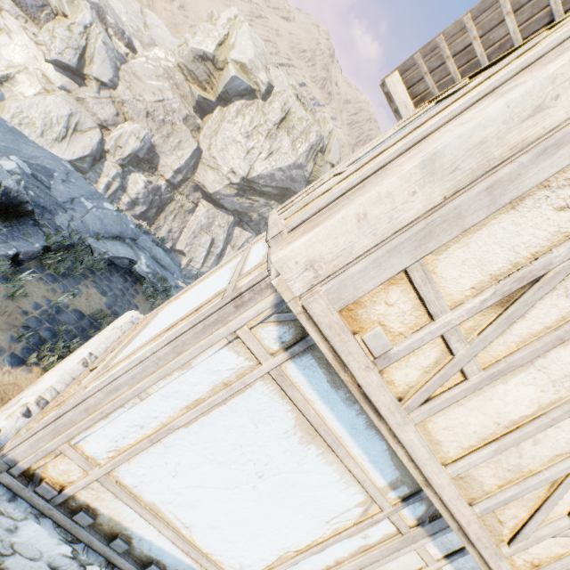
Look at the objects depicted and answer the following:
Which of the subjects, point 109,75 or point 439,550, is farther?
point 109,75

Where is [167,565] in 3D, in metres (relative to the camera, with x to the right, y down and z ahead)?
(-1.17, 2.79, 2.84)

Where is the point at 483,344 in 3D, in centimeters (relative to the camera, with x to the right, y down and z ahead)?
(108, 32, 156)

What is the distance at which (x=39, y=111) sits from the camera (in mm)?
19750

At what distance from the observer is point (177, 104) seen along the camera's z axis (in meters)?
28.2

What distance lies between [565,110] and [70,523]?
4.51 metres

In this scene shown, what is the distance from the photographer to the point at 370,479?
103 inches

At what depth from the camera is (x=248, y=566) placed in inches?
114

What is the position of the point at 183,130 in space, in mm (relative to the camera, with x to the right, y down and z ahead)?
(-10158, -15529, 28641)

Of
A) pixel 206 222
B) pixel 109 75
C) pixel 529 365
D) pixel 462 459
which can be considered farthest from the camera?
pixel 206 222

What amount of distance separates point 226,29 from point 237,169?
1434cm

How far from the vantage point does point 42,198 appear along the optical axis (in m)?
5.82

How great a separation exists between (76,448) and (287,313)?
2097mm

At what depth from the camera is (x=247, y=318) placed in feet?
6.80

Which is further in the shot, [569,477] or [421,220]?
[569,477]

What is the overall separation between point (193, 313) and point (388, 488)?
8.06 ft

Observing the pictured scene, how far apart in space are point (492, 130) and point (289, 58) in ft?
278

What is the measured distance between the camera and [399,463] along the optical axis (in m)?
2.60

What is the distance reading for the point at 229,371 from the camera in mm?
2238

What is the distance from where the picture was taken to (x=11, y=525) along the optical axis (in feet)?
7.71

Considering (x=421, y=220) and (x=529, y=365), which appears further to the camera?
(x=529, y=365)

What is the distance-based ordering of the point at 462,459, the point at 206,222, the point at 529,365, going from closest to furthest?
the point at 529,365, the point at 462,459, the point at 206,222

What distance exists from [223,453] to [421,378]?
5.93 feet
